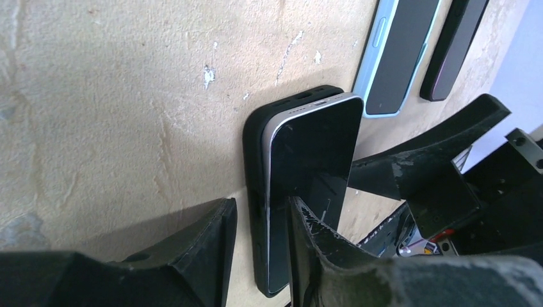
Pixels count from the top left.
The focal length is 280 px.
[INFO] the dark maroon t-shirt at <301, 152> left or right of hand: no dark maroon t-shirt in view
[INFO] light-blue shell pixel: <369, 62>
